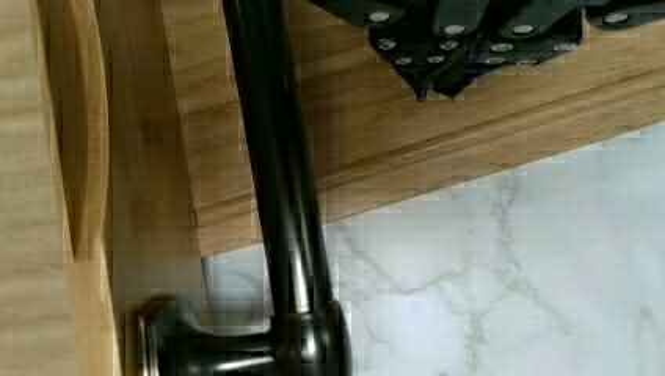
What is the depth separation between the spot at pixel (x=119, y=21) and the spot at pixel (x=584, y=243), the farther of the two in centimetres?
6.4cm
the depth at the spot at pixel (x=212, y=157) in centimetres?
23.6cm
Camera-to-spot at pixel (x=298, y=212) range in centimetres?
17.2cm
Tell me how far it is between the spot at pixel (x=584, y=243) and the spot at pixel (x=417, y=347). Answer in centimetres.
9.9cm
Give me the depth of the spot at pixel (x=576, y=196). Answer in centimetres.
24.8cm
